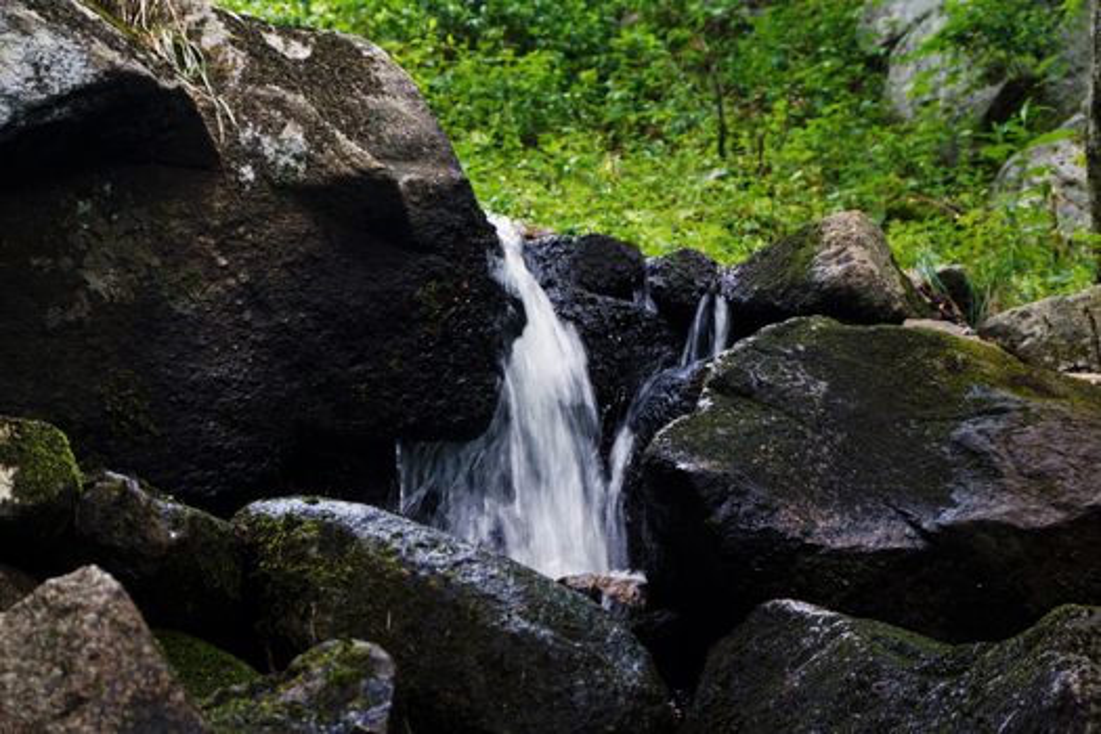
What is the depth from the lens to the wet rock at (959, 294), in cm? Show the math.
Opposite edges: (946, 264), (974, 324)
Actual size across the view ≈ 43.0 cm
Apparent size = √((974 - 946)² + (324 - 264)²) = 66 px
Focal length ≈ 1270 px
Distance from the camera = focal length × actual size / apparent size = 1270 × 43.0 / 66 = 827.4 cm
